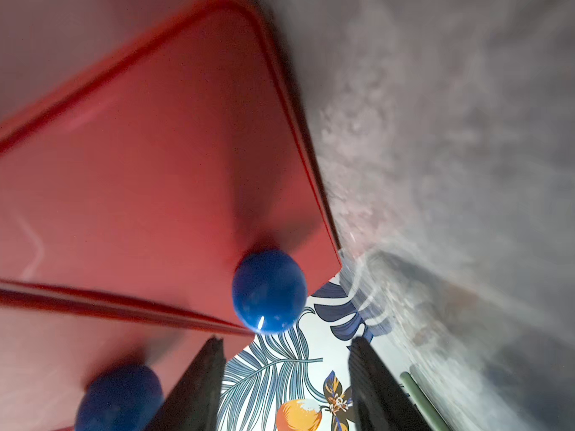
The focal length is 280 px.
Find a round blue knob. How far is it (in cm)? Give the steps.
Position in the image: (270, 294)
Endpoints: (233, 299), (306, 285)
Size in the image = sqrt((306 - 233)^2 + (299 - 285)^2) = 74 px
Physical size ≈ 2.8 cm
Depth = focal length * physical size / size in the image = 280 * 2.8 / 74 = 10.6 cm
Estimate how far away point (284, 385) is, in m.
0.54
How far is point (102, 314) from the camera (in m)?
0.09
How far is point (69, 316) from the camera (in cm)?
7.8
